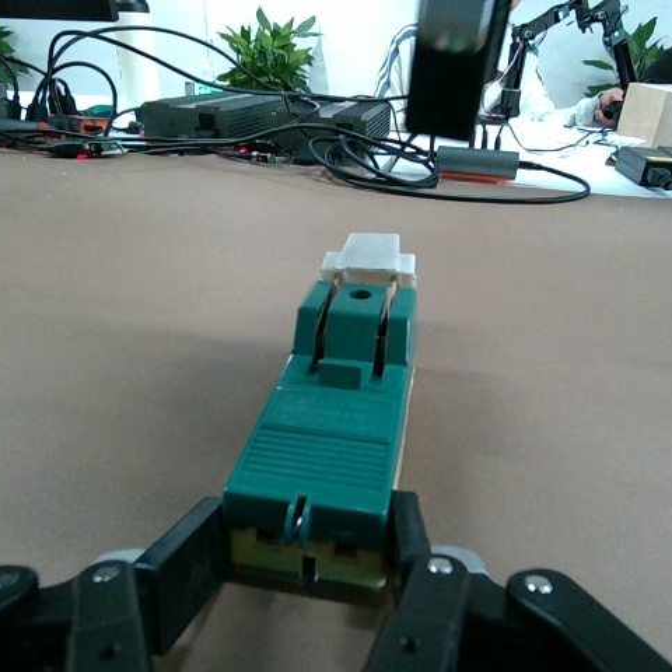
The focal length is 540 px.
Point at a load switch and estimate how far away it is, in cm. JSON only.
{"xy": [331, 420], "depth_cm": 16.3}
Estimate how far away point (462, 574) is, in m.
0.114
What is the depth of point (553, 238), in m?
0.427
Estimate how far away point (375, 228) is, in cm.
43.3
